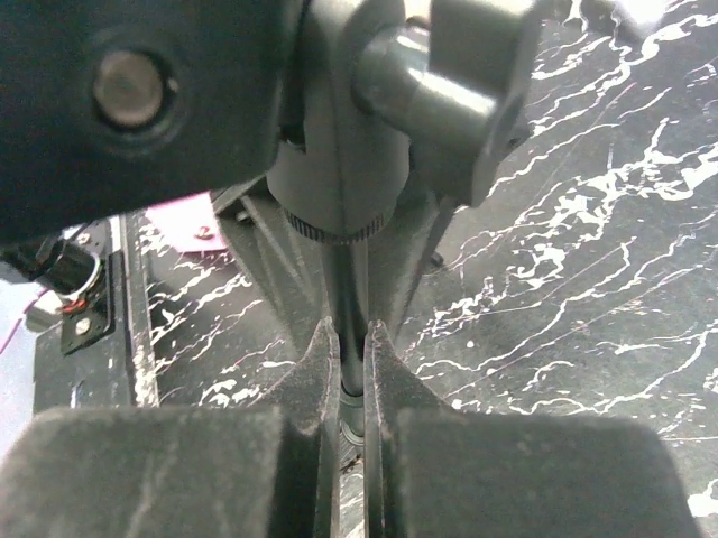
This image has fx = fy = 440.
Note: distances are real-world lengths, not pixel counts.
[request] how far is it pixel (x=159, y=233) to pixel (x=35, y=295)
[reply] 19.9 centimetres
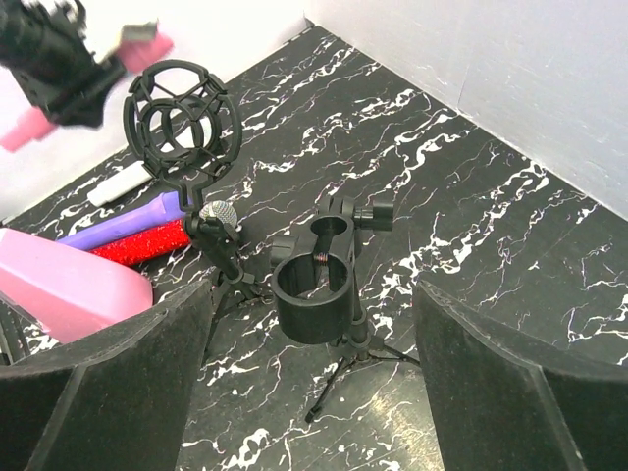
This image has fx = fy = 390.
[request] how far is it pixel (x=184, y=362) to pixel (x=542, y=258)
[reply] 48.0 centimetres
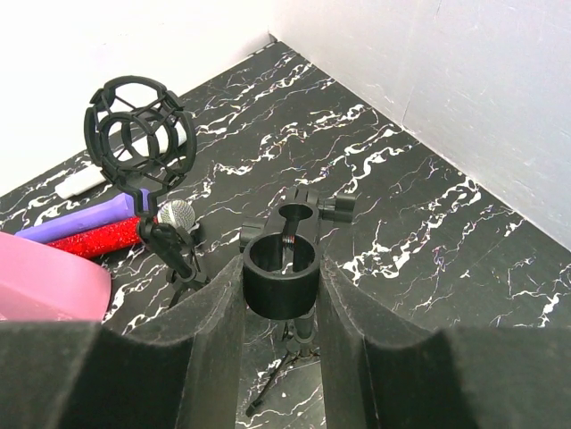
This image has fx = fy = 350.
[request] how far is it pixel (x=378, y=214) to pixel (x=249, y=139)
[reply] 26.6 centimetres
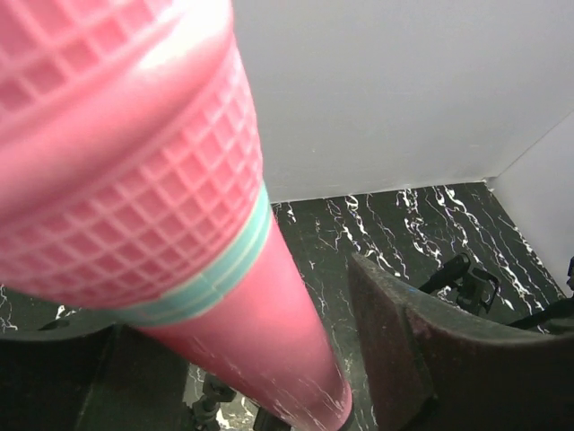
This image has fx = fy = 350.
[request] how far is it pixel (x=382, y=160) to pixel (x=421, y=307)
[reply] 59.9 centimetres
